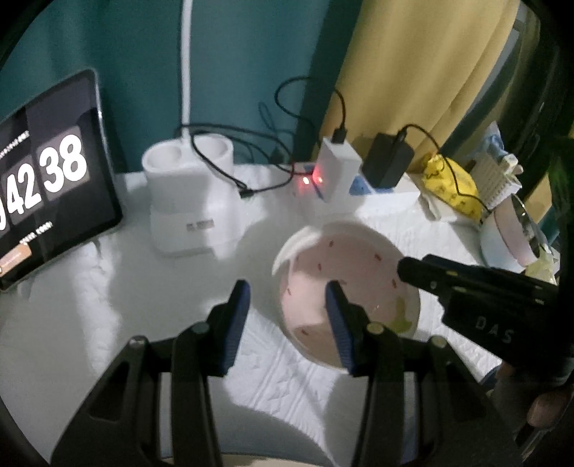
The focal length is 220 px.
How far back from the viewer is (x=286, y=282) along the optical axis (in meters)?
0.171

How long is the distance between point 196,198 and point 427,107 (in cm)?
30.9

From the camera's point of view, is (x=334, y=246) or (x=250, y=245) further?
(x=250, y=245)

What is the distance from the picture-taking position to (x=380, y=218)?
0.902 feet

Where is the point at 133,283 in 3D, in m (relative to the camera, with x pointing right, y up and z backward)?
(-0.145, -0.049, -0.169)

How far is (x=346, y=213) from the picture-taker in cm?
26.3

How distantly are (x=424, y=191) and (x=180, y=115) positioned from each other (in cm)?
36.4

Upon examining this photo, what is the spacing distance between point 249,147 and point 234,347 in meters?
0.237

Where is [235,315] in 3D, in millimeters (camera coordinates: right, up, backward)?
(-22, -37, -90)

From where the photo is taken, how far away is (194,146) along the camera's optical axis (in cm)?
17.9

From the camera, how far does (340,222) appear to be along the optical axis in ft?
0.606

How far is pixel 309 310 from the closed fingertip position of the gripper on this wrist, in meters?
0.074

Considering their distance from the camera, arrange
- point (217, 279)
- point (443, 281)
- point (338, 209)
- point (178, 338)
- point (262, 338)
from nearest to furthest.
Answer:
1. point (178, 338)
2. point (443, 281)
3. point (262, 338)
4. point (217, 279)
5. point (338, 209)

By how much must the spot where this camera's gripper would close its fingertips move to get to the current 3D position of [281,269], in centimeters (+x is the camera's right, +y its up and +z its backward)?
(-0.3, 0.8, -2.7)

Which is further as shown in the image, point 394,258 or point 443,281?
point 394,258

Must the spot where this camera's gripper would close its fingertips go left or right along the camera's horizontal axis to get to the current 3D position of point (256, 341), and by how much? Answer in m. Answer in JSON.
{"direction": "left", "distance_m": 0.024}

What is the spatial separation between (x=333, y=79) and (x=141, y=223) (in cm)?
28.8

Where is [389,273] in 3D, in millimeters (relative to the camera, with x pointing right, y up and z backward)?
(93, -37, -181)

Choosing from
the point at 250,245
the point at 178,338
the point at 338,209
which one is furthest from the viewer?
the point at 338,209

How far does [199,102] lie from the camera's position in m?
0.179

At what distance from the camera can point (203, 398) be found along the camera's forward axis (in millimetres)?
45

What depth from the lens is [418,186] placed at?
31.8cm

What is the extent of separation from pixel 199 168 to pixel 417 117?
0.279 m

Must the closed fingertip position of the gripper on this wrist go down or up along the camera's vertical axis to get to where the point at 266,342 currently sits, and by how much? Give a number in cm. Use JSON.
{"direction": "down", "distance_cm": 5.8}

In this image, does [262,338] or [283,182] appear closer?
[262,338]

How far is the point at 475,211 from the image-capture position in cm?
27.4

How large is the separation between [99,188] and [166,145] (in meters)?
0.083
